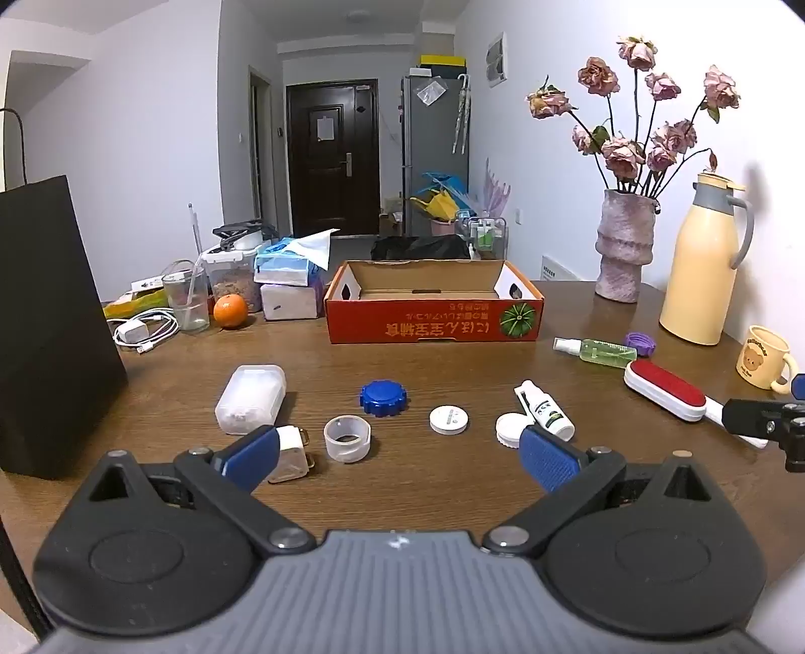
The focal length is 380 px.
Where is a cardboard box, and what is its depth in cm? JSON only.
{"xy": [395, 314], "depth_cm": 53.7}
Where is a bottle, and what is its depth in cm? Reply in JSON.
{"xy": [602, 352], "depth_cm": 48.5}
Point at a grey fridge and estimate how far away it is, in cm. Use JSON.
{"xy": [428, 128], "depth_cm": 278.3}
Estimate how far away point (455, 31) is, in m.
2.76
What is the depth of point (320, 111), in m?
4.06
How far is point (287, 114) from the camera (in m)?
4.02
